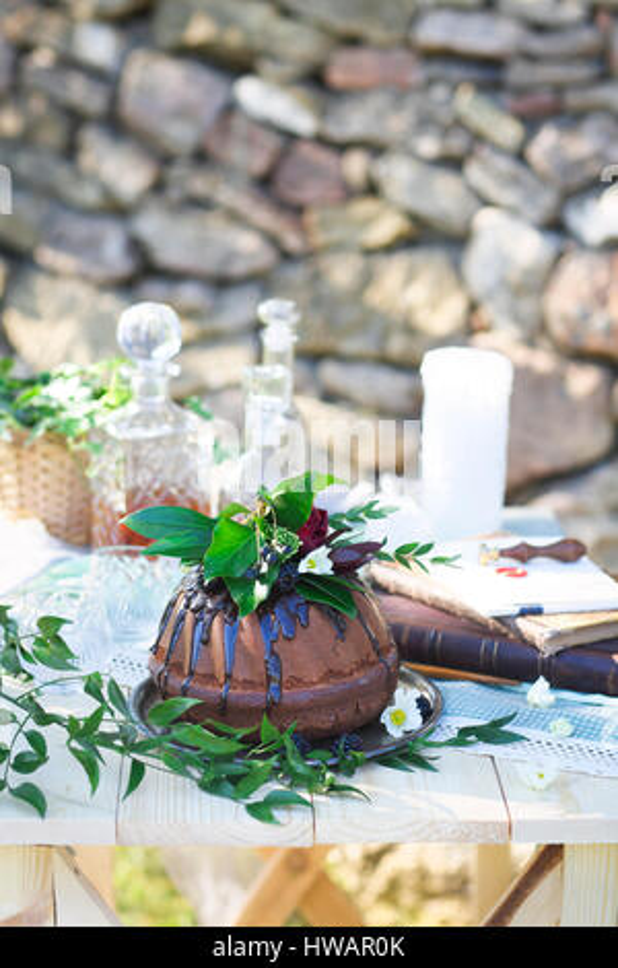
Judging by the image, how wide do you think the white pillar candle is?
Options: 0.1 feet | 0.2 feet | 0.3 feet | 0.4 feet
0.3 feet

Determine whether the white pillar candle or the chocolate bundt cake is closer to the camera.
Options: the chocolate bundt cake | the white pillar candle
the chocolate bundt cake

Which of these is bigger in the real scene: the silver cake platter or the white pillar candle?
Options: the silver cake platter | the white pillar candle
the silver cake platter

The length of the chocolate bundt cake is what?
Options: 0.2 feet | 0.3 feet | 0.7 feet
0.7 feet

